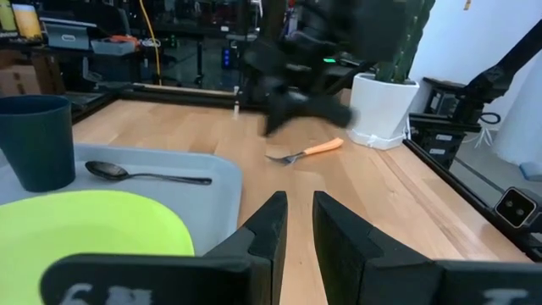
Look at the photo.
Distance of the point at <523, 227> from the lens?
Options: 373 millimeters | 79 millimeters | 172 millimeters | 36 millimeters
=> 373 millimeters
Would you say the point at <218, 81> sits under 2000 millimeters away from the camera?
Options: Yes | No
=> No
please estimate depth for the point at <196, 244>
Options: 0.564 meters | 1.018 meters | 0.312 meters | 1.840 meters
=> 0.312 meters
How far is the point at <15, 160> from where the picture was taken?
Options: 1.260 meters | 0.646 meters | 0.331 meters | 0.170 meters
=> 0.331 meters
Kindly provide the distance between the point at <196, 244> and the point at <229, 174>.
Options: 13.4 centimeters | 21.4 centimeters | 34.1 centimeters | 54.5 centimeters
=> 13.4 centimeters
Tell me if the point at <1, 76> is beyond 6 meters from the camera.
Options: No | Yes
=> No
